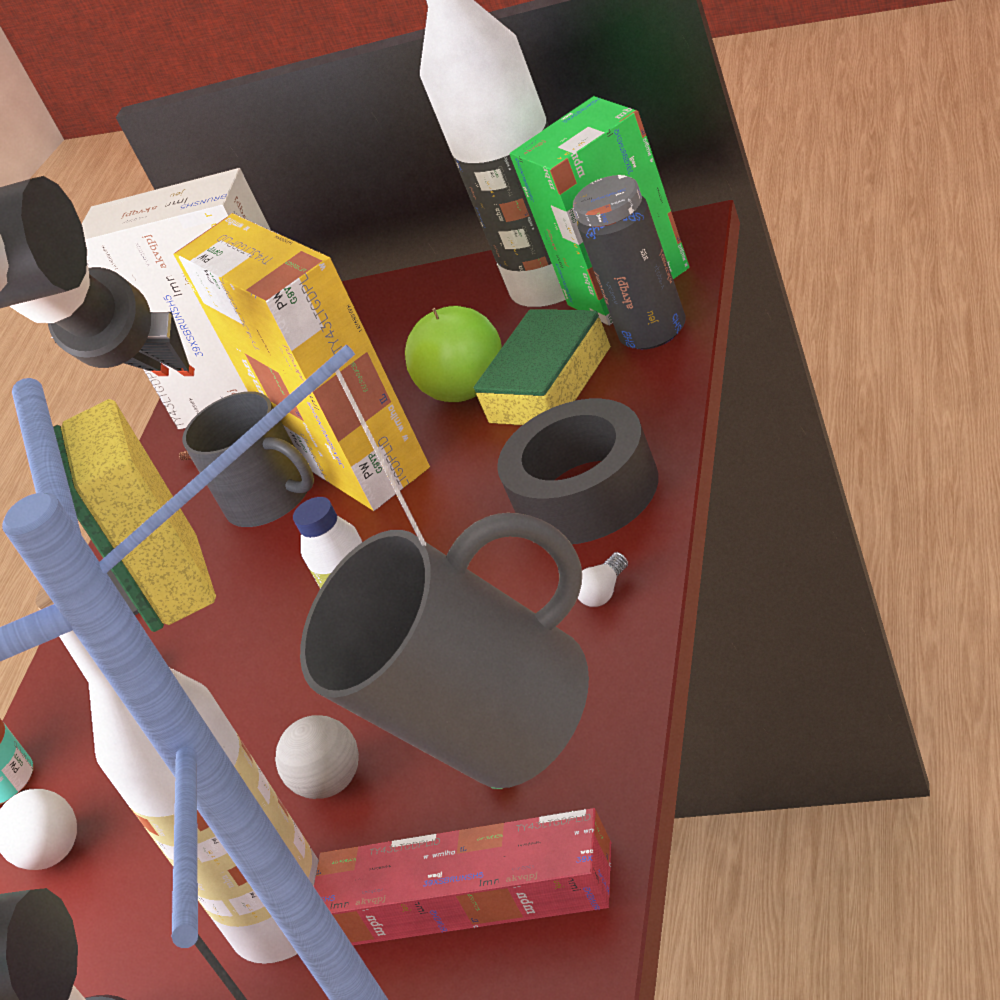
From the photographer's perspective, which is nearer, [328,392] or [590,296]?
[328,392]

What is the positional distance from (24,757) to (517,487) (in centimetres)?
42.7

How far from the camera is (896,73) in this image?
3.597 metres

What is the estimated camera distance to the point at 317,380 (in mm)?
650

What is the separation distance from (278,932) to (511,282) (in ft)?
2.288

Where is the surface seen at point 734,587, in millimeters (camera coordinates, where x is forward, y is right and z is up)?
(2014, 272, -101)

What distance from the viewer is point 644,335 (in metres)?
1.460

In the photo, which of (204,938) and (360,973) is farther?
(204,938)

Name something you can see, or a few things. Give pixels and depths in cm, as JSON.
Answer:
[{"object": "mug", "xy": [258, 470], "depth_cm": 144.5}, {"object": "jar", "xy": [629, 262], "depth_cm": 141.5}]

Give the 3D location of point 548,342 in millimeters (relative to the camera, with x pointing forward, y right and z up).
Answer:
(1462, 41, 132)

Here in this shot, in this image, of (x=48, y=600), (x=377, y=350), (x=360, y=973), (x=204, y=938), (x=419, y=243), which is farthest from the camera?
(x=419, y=243)

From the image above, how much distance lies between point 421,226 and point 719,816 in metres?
0.956

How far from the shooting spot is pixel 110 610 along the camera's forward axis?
0.666m

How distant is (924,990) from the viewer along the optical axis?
2003 mm

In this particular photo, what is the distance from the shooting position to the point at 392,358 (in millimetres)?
1605

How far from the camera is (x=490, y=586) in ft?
2.401

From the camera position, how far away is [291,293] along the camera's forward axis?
131.7 cm

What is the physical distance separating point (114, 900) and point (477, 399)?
1.760 ft
